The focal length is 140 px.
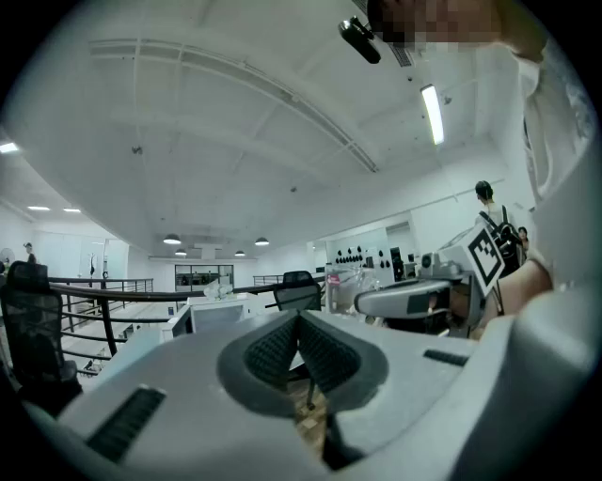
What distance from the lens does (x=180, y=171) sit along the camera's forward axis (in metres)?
2.528

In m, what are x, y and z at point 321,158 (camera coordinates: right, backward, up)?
(0.471, -2.993, 1.900)

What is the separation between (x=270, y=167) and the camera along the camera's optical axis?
3114mm

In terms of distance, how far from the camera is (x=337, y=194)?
163.79 inches

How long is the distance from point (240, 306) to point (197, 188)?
396.7 centimetres

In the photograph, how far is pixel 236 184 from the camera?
137.93 inches

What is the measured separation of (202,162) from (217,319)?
10.680ft

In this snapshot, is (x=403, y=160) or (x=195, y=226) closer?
(x=403, y=160)

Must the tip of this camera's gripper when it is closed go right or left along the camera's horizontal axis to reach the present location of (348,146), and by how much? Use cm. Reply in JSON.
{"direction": "right", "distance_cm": 92.7}

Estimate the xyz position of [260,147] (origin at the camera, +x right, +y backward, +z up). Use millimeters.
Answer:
(-801, -2443, 1841)

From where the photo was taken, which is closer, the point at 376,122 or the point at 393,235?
the point at 376,122

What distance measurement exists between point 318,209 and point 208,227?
182.62 inches

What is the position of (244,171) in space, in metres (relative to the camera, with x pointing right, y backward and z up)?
(-1.362, -3.082, 1.659)

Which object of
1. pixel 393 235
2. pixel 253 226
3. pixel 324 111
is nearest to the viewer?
pixel 324 111

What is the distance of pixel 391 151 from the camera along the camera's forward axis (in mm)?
2678

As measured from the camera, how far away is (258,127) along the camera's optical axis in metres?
2.026

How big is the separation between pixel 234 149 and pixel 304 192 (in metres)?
2.455

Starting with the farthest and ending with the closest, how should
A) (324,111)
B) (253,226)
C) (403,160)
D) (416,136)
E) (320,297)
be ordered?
(253,226) → (403,160) → (416,136) → (324,111) → (320,297)

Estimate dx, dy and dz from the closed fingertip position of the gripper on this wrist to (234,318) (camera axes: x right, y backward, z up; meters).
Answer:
(-0.434, -0.688, -0.456)

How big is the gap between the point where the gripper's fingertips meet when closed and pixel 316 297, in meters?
1.448

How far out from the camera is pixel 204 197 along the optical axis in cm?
373.1

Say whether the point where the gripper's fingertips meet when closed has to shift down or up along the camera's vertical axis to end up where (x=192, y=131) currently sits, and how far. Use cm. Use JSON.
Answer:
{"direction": "up", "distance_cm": 194.3}

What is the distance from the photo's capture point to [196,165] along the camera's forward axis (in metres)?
2.540

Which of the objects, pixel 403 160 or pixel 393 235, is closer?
pixel 403 160

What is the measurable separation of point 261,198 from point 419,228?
180.91 inches

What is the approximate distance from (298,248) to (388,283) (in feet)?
12.411

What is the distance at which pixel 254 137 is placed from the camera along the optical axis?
7.308 feet
